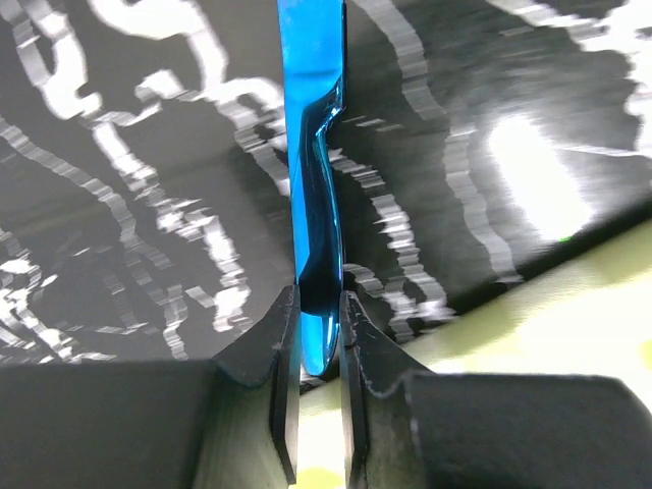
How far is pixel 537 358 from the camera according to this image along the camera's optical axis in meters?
0.131

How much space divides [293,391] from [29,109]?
147mm

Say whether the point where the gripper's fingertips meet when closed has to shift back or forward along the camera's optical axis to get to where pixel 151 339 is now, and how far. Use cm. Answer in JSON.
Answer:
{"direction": "forward", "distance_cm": 3.0}

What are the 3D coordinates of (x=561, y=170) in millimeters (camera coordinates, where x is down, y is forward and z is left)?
(-25, 126, -75)

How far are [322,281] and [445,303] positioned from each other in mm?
47

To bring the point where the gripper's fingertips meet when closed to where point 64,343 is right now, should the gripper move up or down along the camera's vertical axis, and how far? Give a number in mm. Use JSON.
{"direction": "down", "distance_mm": 27}

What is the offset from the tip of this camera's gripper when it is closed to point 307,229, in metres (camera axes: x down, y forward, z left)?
(-0.026, -0.011, 0.005)

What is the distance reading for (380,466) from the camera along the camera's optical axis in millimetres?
63

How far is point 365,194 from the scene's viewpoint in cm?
14.0

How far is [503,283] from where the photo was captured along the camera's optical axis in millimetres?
142

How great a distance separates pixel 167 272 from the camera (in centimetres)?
16.5

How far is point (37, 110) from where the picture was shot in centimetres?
15.1

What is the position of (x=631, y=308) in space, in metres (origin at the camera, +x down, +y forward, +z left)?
(0.018, 0.117, -0.091)

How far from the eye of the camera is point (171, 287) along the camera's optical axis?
0.550ft

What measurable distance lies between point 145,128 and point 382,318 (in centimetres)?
11.4

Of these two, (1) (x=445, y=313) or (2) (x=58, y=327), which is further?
(2) (x=58, y=327)

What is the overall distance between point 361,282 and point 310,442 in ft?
0.222

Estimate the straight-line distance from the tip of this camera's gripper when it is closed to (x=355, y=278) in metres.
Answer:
0.015

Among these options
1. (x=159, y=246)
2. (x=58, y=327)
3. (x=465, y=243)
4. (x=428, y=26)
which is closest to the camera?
(x=428, y=26)

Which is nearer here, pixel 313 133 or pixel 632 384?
pixel 632 384

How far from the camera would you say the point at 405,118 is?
0.129 meters

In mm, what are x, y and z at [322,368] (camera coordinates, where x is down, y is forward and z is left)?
(48, 159, 2)

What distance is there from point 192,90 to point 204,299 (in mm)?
82

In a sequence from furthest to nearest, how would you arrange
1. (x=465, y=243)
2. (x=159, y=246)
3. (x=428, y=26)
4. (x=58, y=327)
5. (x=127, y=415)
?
(x=58, y=327) → (x=159, y=246) → (x=465, y=243) → (x=428, y=26) → (x=127, y=415)

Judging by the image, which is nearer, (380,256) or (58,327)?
(380,256)

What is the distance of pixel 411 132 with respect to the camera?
13.0 cm

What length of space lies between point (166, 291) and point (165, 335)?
23 mm
